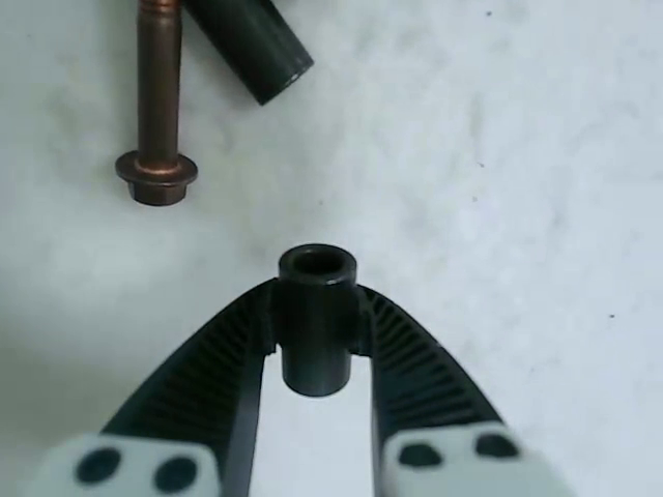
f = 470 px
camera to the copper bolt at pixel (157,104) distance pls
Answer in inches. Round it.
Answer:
5 in
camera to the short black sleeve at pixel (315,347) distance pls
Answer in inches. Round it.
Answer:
5 in
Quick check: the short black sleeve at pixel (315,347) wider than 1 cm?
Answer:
yes
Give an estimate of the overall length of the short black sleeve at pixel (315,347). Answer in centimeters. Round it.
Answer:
4 cm
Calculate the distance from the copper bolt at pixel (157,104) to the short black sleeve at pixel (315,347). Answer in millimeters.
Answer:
74 mm
